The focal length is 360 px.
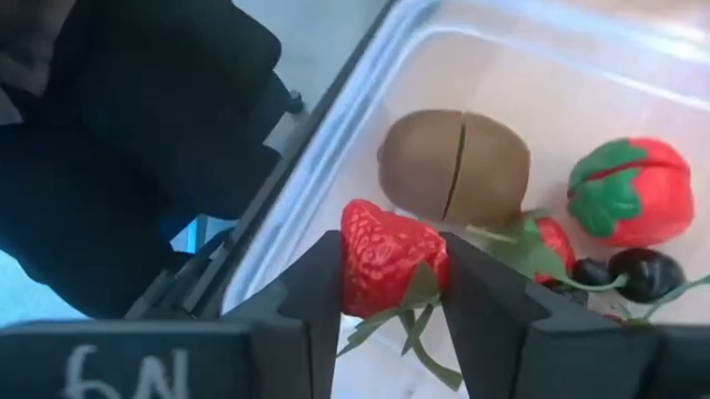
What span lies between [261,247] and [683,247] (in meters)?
0.211

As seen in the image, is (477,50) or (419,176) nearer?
(419,176)

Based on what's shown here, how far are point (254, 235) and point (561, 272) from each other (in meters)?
0.151

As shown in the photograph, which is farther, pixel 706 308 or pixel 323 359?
pixel 706 308

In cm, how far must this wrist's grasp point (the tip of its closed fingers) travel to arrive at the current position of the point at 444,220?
5.9

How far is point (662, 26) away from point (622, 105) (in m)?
0.061

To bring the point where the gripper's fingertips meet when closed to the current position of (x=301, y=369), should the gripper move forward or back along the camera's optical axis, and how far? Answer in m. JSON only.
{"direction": "back", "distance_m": 0.051}

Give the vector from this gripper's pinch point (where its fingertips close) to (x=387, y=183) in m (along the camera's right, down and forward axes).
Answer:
(0.005, -0.026, 0.057)

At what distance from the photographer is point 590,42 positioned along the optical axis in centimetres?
21.5

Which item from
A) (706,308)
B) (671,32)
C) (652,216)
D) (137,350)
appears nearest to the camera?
(137,350)

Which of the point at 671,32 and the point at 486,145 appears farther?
the point at 671,32

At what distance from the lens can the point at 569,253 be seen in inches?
5.97

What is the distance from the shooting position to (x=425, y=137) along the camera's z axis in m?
0.152

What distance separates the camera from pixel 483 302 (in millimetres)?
74

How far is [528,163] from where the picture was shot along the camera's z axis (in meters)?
0.154

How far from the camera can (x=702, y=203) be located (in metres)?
0.177

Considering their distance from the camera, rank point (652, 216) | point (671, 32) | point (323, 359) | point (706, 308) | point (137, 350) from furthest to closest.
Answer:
1. point (671, 32)
2. point (706, 308)
3. point (652, 216)
4. point (323, 359)
5. point (137, 350)

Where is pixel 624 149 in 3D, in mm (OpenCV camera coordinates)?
(110, -20, 145)

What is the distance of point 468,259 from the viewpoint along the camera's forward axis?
8.7 cm

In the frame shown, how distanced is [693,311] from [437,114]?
0.148m

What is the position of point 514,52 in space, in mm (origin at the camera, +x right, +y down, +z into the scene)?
(99, -90, 220)

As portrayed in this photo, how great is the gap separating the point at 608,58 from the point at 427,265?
0.669 ft

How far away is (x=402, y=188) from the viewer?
159mm

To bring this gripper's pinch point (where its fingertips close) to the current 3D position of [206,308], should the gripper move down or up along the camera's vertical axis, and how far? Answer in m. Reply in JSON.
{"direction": "down", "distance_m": 0.039}

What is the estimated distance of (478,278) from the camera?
77 mm

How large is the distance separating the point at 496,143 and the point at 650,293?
0.087 metres

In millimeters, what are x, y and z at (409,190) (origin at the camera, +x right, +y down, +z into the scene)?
(25, -4, 157)
